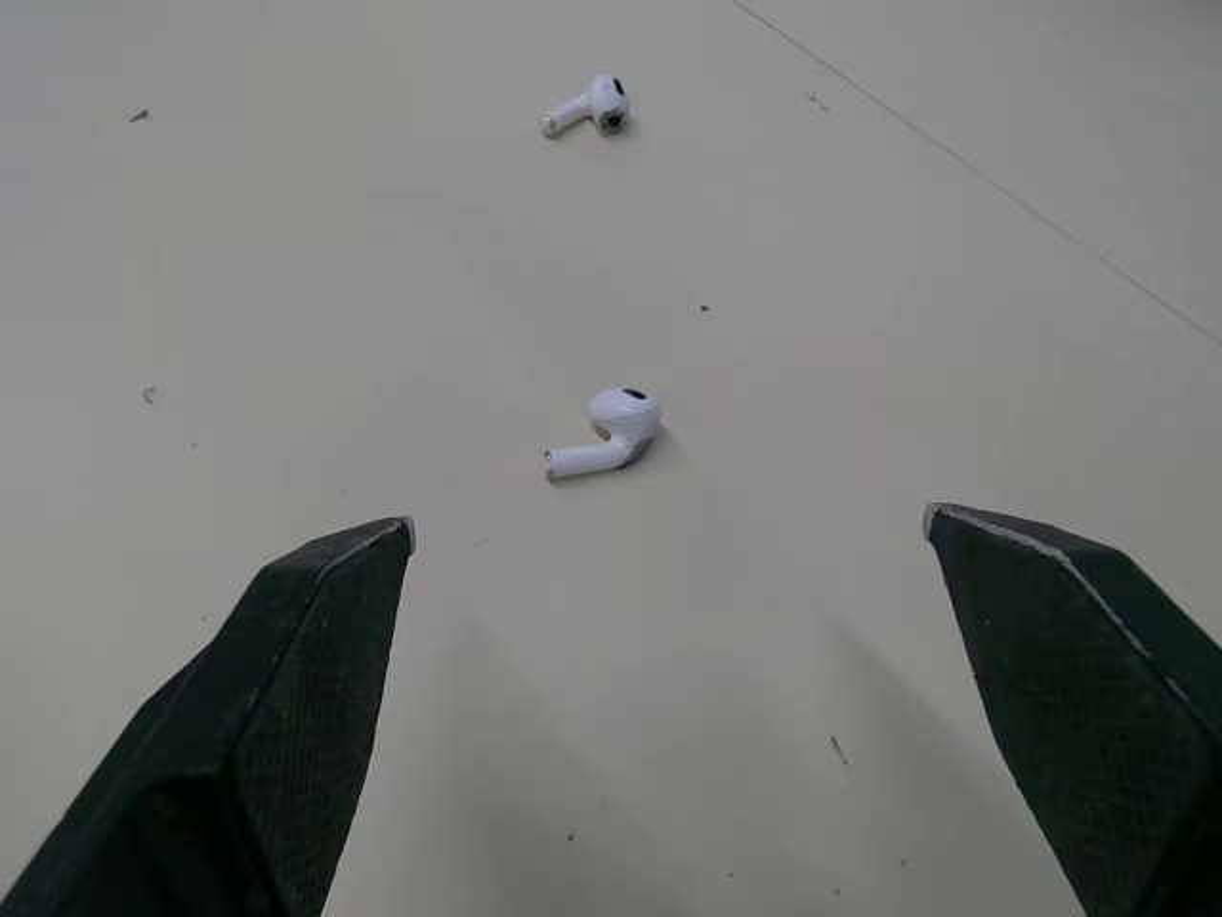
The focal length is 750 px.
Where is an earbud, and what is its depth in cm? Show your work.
Pixel: (625, 415)
Endpoints: (575, 475), (645, 394)
Size in the image = √((645 - 575)² + (475 - 394)²) = 107 px
Actual size ≈ 2.7 cm
Distance from the camera = focal length · actual size / size in the image = 750 · 2.7 / 107 = 18.9 cm
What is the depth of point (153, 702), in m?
0.06
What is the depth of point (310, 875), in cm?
6.7
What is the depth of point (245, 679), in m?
0.06
